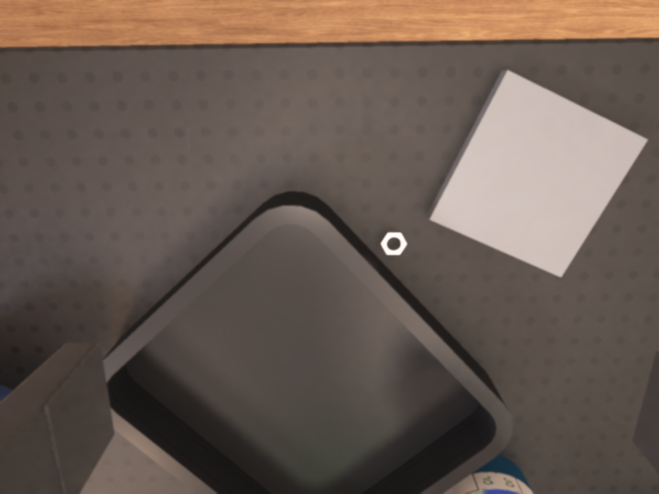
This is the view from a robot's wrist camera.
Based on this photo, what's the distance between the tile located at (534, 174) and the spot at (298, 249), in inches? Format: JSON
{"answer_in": 4.2}

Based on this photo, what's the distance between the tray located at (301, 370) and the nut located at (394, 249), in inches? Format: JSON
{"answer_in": 3.0}

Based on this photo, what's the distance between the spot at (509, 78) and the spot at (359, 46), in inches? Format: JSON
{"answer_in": 2.4}

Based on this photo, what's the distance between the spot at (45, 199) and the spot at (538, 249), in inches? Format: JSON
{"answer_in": 8.6}

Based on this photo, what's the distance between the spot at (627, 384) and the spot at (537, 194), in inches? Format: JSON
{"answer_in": 4.6}

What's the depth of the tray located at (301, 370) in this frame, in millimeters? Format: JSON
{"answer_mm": 242}

